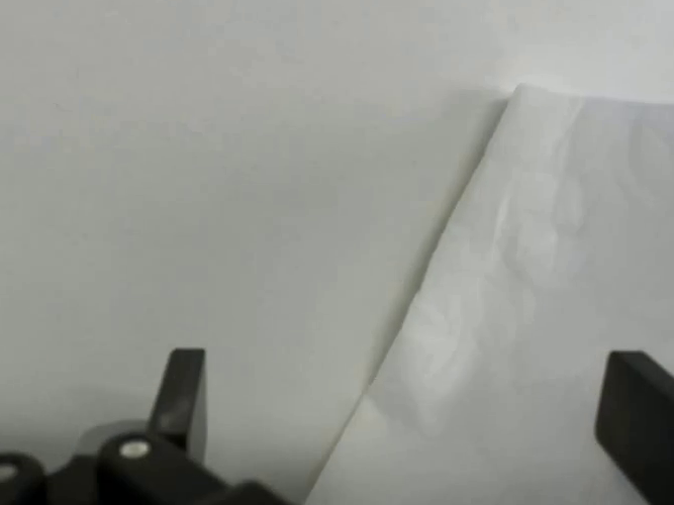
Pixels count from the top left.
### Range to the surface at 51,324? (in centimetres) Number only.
20.8

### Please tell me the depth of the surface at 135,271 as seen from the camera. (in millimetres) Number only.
213

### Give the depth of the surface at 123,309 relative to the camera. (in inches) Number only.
8.5

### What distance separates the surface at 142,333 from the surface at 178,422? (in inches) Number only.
4.0

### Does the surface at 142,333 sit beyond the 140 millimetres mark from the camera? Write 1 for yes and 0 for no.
1

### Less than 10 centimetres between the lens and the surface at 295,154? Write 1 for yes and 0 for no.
0

